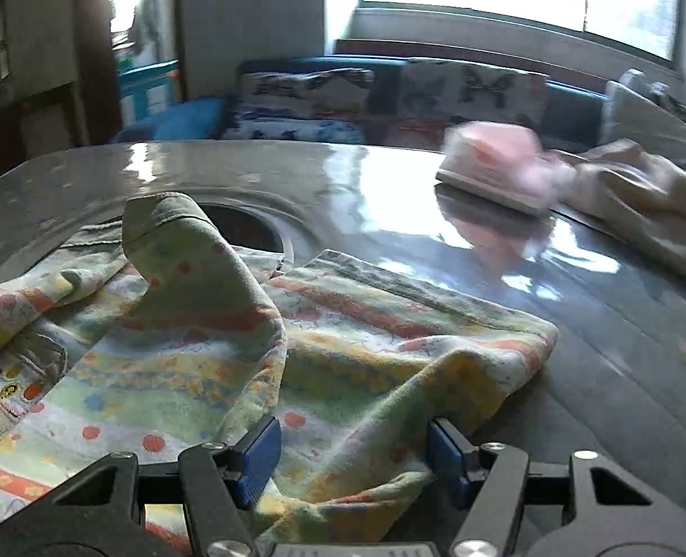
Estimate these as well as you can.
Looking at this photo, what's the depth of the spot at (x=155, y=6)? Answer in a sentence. Along the camera's viewing axis, the spot at (x=155, y=6) is 3222 millimetres out.
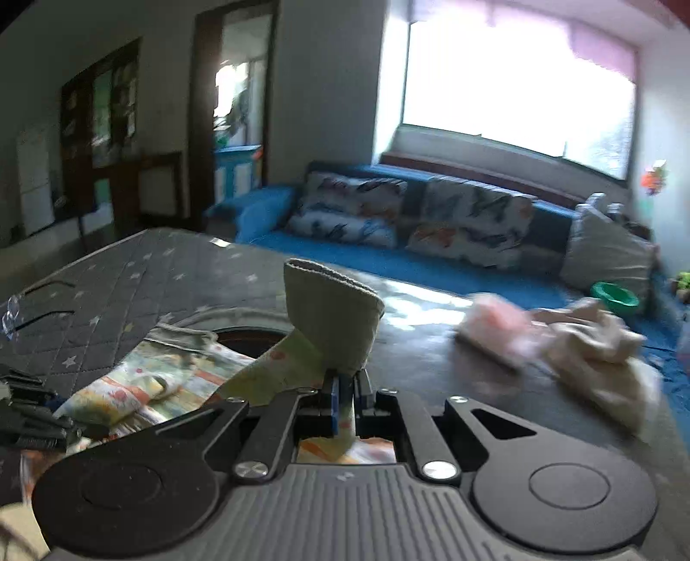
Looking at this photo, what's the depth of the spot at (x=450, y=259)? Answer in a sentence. Along the camera's viewing axis, the spot at (x=450, y=259) is 1630 millimetres out.
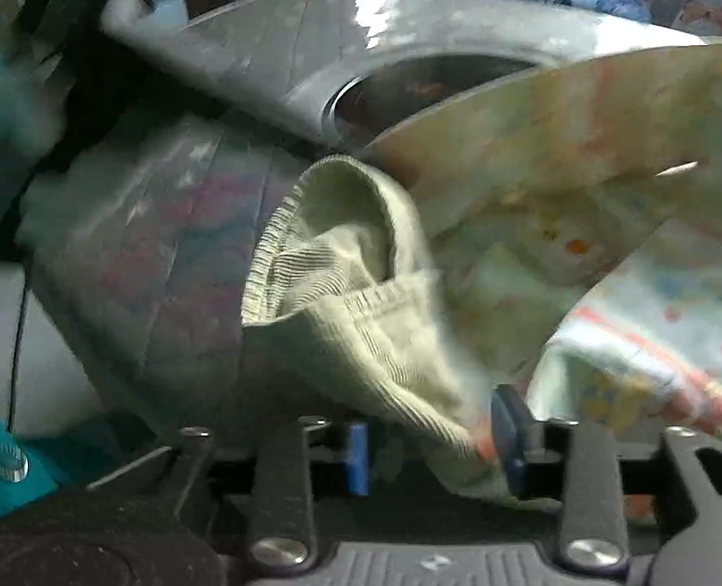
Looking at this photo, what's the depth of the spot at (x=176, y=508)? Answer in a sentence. Along the camera's viewing axis, the spot at (x=176, y=508) is 68 millimetres out.
